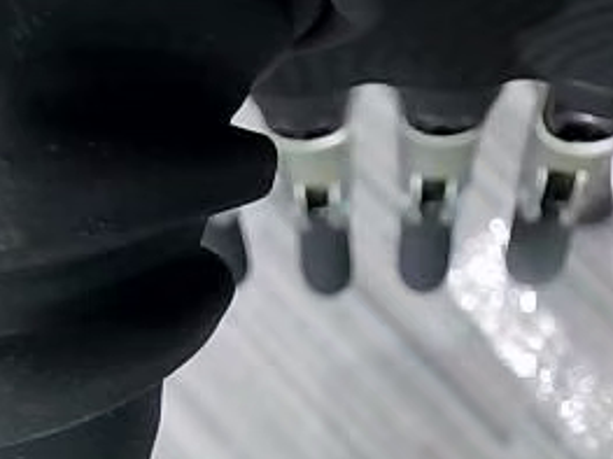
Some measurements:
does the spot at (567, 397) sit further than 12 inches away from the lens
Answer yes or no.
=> Yes.
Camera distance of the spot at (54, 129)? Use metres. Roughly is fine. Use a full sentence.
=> In this image, the depth of the spot at (54, 129) is roughly 0.05 metres.
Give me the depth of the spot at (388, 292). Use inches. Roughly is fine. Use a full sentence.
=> Measured from the camera, the spot at (388, 292) is 23 inches away.
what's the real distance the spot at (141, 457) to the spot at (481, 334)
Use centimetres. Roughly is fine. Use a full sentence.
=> The segment joining the spot at (141, 457) and the spot at (481, 334) has a length of 52 centimetres.
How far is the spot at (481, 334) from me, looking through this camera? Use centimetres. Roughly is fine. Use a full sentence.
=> Relative to the camera, the spot at (481, 334) sits at a depth of 56 centimetres.
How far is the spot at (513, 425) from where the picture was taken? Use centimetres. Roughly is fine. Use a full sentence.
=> The spot at (513, 425) appears at a camera distance of 56 centimetres.
